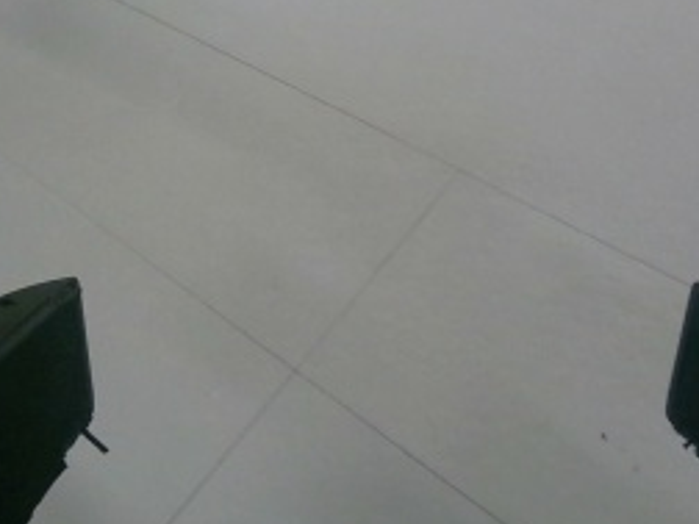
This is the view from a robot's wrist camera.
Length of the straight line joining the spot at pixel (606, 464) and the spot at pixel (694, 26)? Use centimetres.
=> Approximately 17.9 cm.
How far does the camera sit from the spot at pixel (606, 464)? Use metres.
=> Depth: 0.167 m.
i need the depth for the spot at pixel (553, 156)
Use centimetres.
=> I'd say 21.9 cm.
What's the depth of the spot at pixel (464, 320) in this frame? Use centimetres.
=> Around 19.1 cm.
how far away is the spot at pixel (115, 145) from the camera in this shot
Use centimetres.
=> Roughly 23.9 cm from the viewpoint.
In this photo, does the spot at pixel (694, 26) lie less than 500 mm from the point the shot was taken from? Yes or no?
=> Yes.
